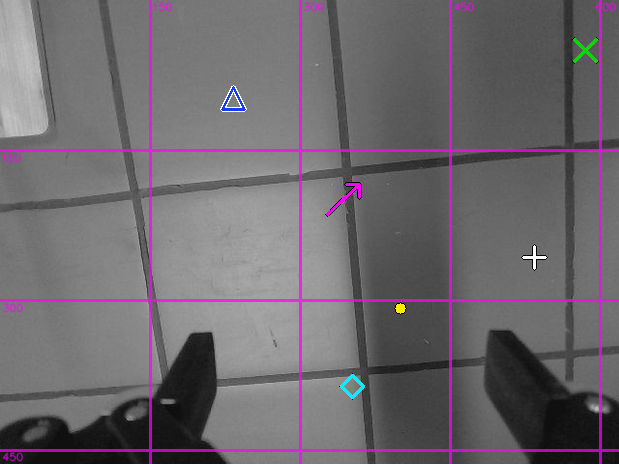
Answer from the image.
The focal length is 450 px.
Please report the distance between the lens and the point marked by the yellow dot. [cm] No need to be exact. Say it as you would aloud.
Fifty-two centimetres
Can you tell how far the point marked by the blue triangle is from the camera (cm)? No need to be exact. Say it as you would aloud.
Forty-nine centimetres
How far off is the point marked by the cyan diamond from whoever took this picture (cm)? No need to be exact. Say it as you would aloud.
Fifty-four centimetres
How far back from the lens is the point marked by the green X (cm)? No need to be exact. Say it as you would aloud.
Forty-seven centimetres
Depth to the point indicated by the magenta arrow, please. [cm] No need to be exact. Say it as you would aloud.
Fifty centimetres
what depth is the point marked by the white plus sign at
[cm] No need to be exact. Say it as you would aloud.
Fifty-one centimetres
